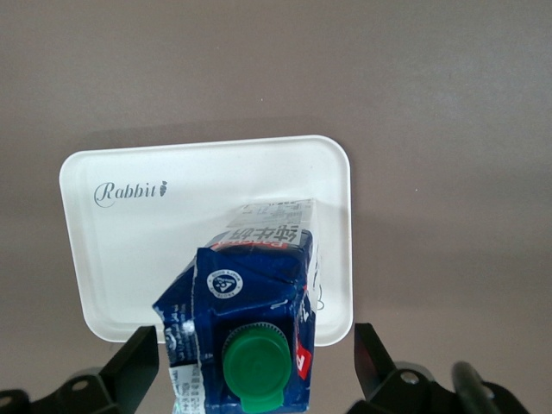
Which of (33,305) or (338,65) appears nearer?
(338,65)

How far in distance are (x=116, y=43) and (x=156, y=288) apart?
0.855 ft

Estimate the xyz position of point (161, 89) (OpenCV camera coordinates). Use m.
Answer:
(-0.117, -0.120, 0.335)

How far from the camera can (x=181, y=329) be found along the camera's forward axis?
0.153 metres

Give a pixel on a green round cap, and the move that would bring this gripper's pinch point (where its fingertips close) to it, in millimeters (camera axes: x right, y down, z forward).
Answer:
[257, 371], offset (2, 12, -17)

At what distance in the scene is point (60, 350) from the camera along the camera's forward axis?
41.1cm

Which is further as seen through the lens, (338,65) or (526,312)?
(526,312)

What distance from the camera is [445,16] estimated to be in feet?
0.955

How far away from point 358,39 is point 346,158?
108 mm

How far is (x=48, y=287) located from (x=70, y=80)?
0.792ft

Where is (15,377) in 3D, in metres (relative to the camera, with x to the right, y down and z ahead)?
(-0.338, 0.218, 0.428)

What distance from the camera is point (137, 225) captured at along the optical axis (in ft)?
1.191

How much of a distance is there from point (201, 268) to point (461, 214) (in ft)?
0.867

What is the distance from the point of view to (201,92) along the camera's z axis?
1.084 feet

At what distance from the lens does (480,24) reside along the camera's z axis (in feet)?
0.948

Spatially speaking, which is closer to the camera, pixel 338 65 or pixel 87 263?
pixel 338 65

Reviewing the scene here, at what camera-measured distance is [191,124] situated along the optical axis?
338mm

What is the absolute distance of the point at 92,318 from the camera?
390 mm
